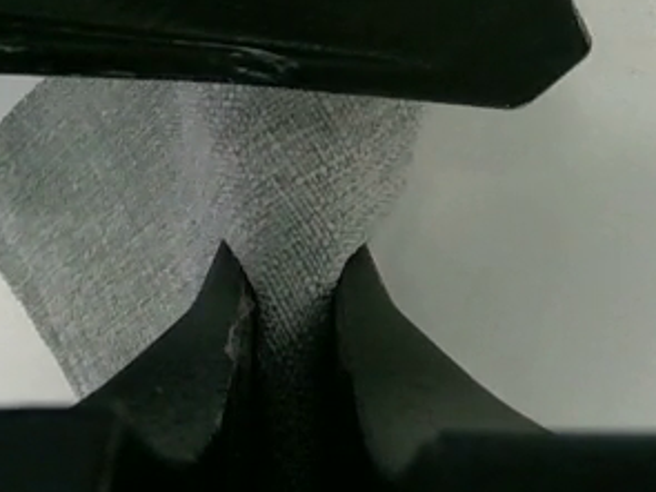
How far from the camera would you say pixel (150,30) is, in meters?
0.077
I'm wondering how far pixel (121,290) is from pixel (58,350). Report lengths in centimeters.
2.0
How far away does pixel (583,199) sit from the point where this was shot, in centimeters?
14.4
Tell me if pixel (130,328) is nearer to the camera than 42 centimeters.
yes
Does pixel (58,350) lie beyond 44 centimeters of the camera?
no
